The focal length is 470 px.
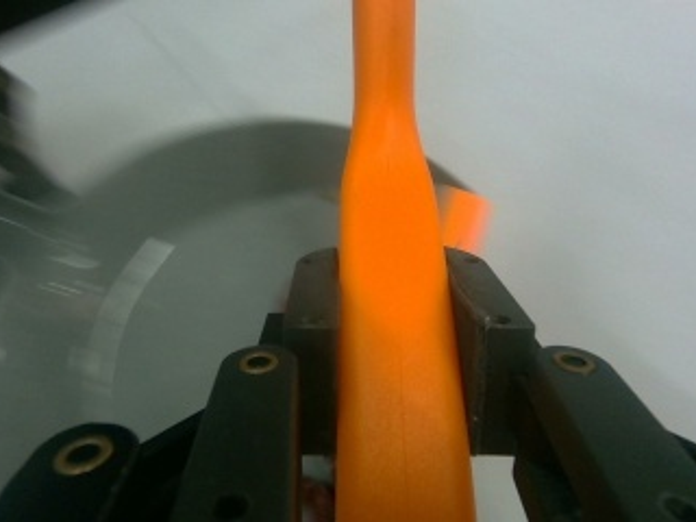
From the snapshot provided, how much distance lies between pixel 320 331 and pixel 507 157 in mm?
164

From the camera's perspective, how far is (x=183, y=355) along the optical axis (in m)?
0.187

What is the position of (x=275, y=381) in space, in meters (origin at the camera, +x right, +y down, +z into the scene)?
(-0.010, 0.017, 0.067)

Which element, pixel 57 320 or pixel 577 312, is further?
pixel 57 320

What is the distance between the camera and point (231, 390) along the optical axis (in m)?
0.065

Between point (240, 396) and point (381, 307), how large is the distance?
3.4cm

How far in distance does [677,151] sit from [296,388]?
0.204 m

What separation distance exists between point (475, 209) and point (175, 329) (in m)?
0.134

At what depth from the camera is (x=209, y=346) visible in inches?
7.35

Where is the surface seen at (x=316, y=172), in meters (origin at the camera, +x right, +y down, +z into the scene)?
(-0.015, -0.042, 0.227)

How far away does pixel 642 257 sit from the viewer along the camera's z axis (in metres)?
0.174

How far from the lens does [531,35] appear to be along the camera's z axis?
25.2cm

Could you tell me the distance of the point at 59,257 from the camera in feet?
0.742

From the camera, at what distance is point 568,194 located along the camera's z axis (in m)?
0.194

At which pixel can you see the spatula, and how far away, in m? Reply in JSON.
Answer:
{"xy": [396, 305], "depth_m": 0.088}

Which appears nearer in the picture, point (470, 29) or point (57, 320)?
point (57, 320)

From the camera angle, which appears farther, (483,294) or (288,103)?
(288,103)

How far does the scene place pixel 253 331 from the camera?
0.187 m
